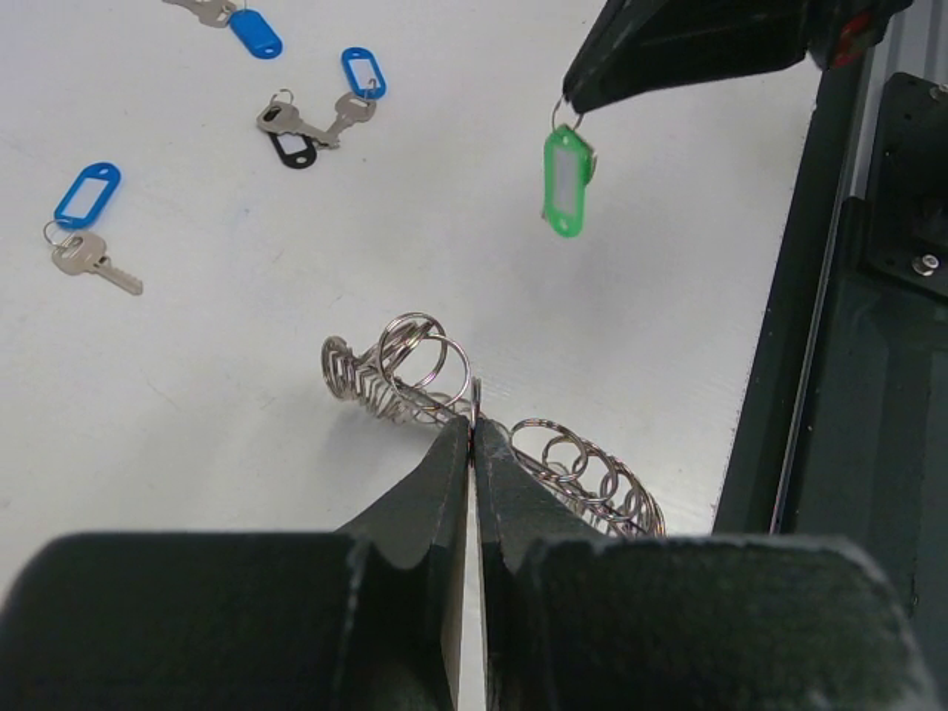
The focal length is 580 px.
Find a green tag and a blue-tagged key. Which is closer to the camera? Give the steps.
Green tag: at (568, 154), depth ≈ 23.3 cm
Blue-tagged key: at (80, 208), depth ≈ 31.8 cm
Depths: 23.3 < 31.8
Closer: green tag
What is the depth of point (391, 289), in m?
0.322
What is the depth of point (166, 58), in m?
0.373
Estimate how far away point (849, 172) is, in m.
0.402
